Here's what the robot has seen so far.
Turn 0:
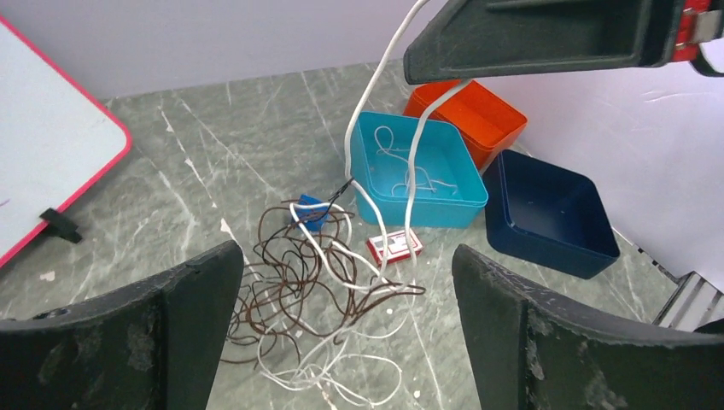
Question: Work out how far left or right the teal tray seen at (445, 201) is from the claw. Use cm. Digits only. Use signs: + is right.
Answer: 12.0

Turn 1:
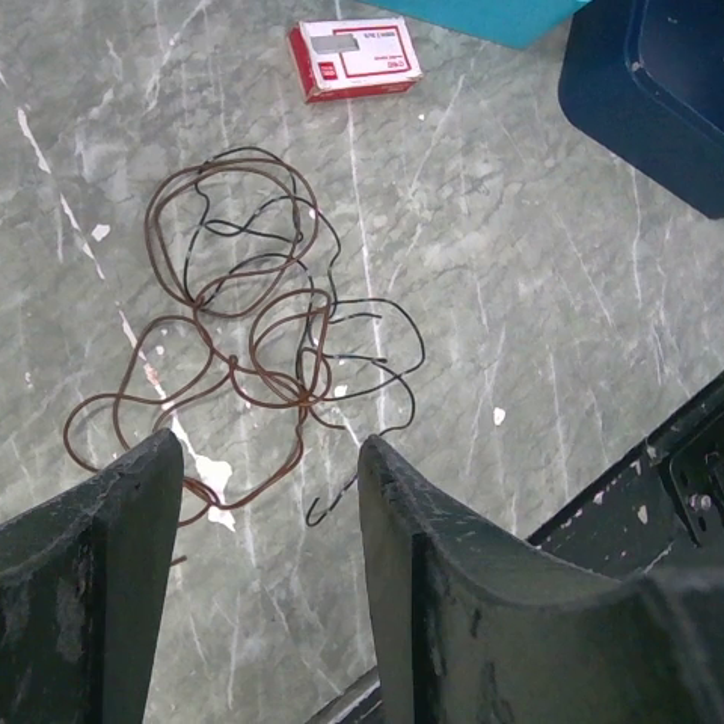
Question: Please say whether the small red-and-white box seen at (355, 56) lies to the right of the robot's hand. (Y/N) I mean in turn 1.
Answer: Y

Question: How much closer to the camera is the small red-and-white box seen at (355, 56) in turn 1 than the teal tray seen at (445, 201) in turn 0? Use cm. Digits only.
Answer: 16.3

